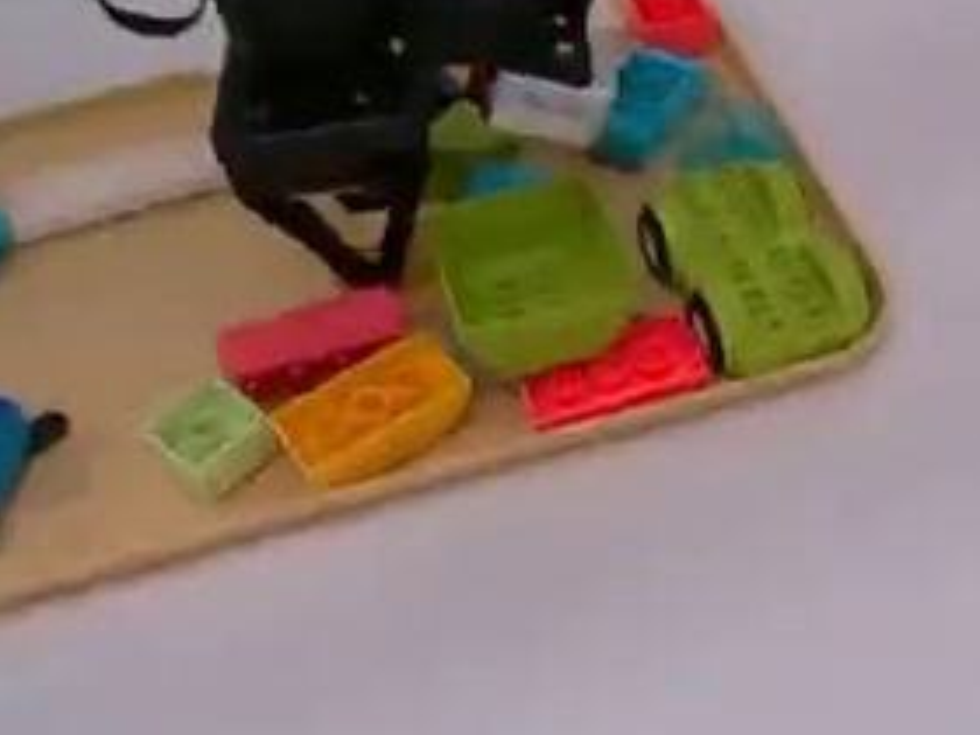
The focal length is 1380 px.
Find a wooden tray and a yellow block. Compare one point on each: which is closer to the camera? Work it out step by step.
Wooden tray: at (99, 320), depth: about 54.5 cm
Yellow block: at (379, 414), depth: about 46.8 cm
Comparison: 46.8 < 54.5
Answer: yellow block
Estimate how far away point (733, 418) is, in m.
0.481
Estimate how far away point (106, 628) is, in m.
0.449
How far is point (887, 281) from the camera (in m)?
0.519
